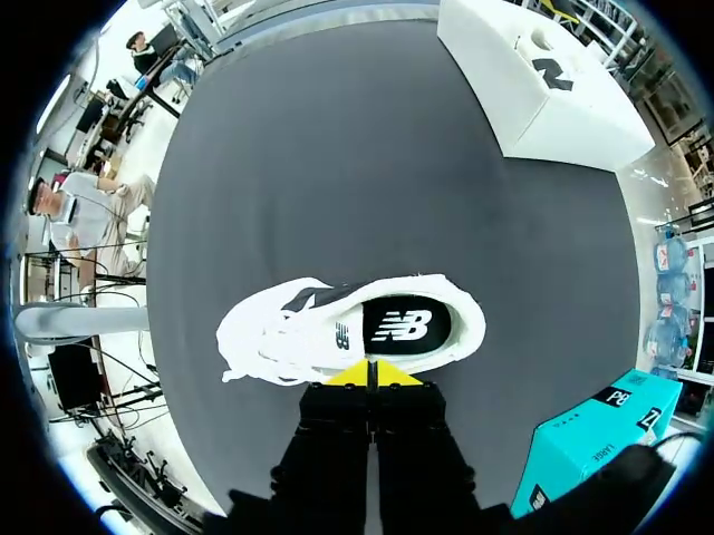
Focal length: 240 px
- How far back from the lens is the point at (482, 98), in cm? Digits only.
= 26.1
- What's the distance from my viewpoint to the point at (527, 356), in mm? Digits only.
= 247
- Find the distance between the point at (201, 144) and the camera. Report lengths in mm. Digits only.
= 324
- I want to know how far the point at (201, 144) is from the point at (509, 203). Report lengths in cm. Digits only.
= 56.0
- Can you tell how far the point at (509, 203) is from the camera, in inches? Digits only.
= 10.4
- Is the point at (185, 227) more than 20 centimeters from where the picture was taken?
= yes
